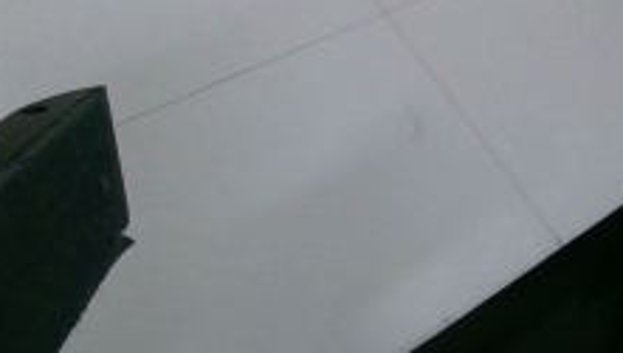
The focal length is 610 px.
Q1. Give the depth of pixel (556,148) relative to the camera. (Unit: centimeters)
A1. 21.5 cm.

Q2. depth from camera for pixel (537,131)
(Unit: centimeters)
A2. 21.7 cm.

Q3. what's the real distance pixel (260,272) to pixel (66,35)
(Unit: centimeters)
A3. 10.4 cm.

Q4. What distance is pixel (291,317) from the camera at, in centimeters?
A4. 17.7 cm.

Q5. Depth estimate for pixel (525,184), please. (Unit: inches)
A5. 8.1 in.

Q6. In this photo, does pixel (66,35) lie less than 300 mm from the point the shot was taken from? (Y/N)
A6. Y.

